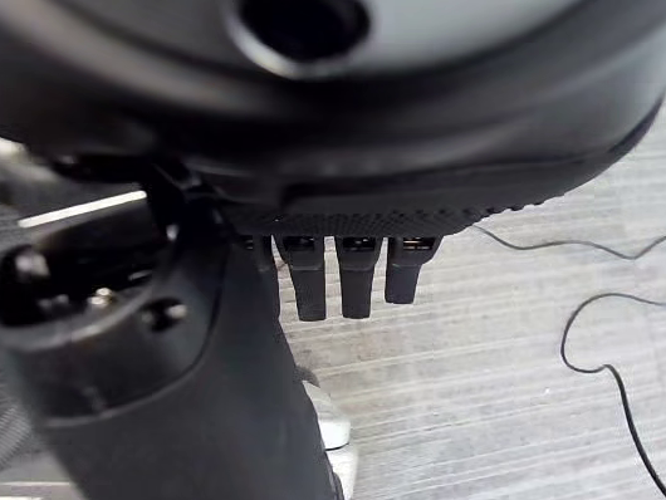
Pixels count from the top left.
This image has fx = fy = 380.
**Question:** How far is point (x=535, y=454) beyond point (x=509, y=177) as seen from the camera? Answer in millimeters.
**Answer:** 512

**Question:** how far away is point (x=579, y=383) from point (x=421, y=304)
Answer in millimeters.
**Answer:** 296

**Question:** What distance separates point (x=652, y=113) from point (x=509, y=177)? Answer in millimeters.
**Answer:** 36

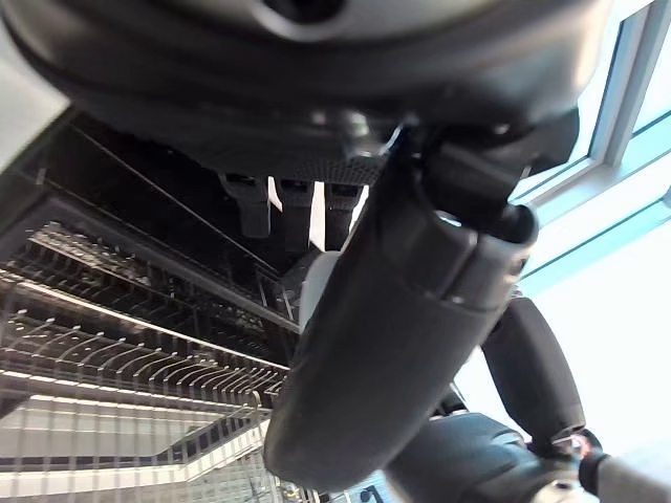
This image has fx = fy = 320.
**Question:** How far is point (x=158, y=357) beyond point (x=137, y=237) as seen from the camera? Answer in millimeters.
**Answer:** 106

**Question:** how far away is point (x=137, y=237) from point (x=416, y=461)
Answer in millimeters.
**Answer:** 261

**Question:** What distance separates point (x=284, y=31) from point (x=424, y=428)? Answer in millimeters.
**Answer:** 186

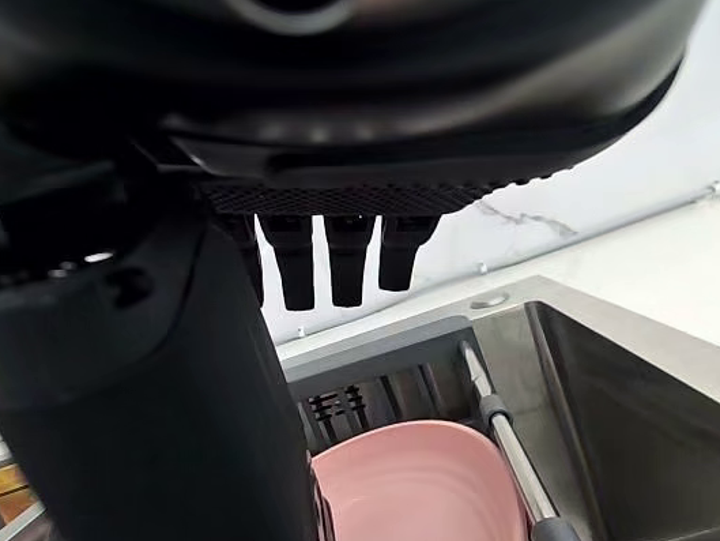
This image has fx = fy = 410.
**Question:** How far is point (x=285, y=423) beyond point (x=112, y=12) as seen from the camera? Answer in millimeters.
**Answer:** 34

**Question:** how far away is point (x=647, y=419) from point (x=285, y=423)
Answer in millimeters.
**Answer:** 165

**Question:** What distance separates point (x=25, y=187) from point (x=399, y=345)? Answer in millimeters.
**Answer:** 270

